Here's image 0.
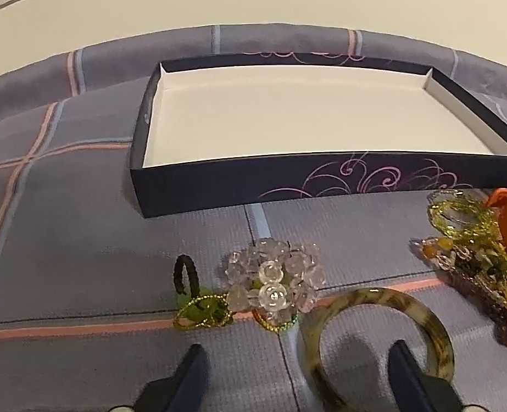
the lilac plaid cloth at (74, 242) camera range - 16.6 centimeters
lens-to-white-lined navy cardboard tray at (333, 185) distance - 18.8 centimeters
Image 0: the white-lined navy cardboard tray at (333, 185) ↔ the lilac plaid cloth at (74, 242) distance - 14.8 centimeters
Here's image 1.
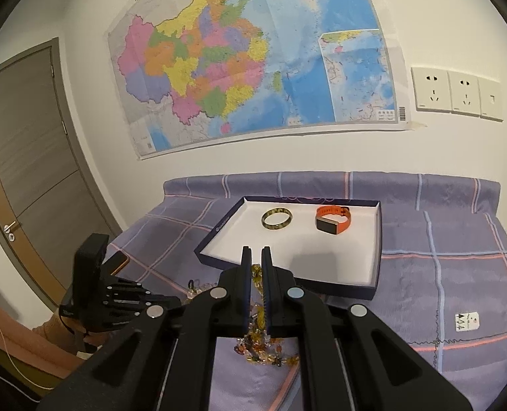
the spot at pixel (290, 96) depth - 38.5 centimeters
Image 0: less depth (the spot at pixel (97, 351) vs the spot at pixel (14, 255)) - The spot at pixel (97, 351)
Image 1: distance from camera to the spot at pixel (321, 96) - 35.6 centimeters
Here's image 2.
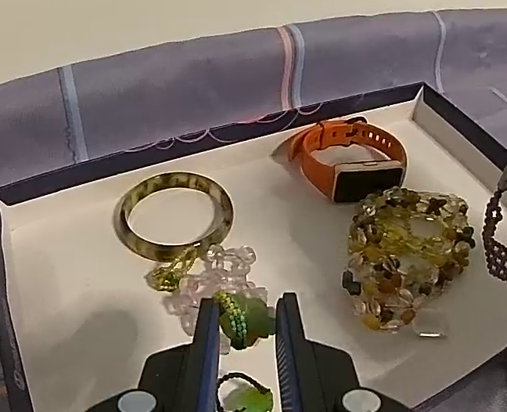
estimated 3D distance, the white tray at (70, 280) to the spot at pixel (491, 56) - 47.0 centimeters
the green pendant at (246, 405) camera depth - 18.1 centimeters
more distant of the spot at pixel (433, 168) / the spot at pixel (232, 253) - The spot at pixel (433, 168)
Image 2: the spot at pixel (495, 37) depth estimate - 45.4 centimeters
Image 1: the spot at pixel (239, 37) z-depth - 34.1 centimeters
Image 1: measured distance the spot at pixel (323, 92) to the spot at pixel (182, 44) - 40.2 centimeters
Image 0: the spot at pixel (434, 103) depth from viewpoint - 31.9 centimeters
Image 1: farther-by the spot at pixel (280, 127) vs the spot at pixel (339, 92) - 10.8 centimeters
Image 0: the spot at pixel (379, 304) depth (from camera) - 13.8 centimeters
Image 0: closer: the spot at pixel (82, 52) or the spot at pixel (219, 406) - The spot at pixel (219, 406)
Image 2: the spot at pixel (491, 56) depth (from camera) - 46.3 centimeters
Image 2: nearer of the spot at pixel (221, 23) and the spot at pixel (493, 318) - The spot at pixel (493, 318)
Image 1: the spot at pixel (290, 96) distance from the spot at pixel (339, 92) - 10.6 centimeters
